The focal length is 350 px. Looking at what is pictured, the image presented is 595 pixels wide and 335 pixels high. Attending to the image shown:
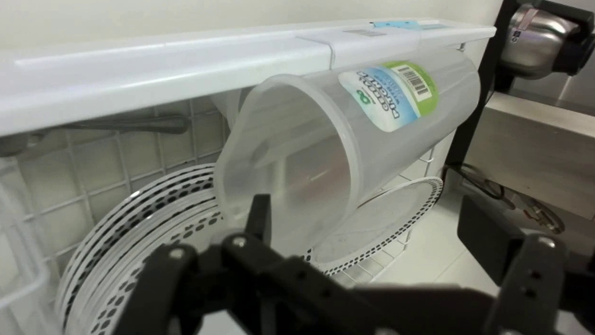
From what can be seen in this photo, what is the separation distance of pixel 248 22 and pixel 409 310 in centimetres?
32.6

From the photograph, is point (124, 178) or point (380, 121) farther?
point (124, 178)

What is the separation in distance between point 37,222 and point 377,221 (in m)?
0.434

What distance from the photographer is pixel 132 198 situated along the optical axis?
30.5cm

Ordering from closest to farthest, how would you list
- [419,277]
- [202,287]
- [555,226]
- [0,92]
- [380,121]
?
[202,287] → [0,92] → [380,121] → [419,277] → [555,226]

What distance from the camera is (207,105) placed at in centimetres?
34.7

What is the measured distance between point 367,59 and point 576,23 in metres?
0.772

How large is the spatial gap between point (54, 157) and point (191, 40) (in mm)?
147

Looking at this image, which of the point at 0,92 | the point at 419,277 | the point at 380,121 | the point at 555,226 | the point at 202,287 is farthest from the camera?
the point at 555,226

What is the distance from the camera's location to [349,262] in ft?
1.994

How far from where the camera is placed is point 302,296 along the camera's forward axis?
0.272ft

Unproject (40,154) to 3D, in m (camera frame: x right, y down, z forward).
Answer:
(-0.196, -0.010, 0.268)

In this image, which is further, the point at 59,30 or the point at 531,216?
the point at 531,216

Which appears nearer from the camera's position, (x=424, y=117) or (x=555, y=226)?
(x=424, y=117)

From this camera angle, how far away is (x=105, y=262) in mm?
300

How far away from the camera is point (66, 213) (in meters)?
0.299

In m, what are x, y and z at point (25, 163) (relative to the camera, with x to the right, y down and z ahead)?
(-0.204, -0.003, 0.264)

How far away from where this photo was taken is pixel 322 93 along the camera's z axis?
7.44 inches

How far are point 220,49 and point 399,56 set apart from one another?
15.9cm

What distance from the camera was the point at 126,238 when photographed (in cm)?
30.3

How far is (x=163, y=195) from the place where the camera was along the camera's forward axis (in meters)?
0.312

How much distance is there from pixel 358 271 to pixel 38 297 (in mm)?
531

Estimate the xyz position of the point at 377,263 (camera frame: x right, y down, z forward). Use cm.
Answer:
(16.9, 20.2, 73.6)
